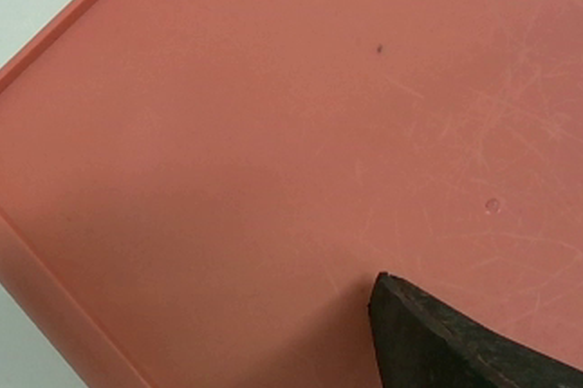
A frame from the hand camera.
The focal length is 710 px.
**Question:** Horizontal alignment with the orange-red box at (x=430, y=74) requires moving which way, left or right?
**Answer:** Right for the orange-red box at (x=430, y=74).

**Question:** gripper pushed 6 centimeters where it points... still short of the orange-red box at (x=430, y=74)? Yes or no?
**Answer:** No.

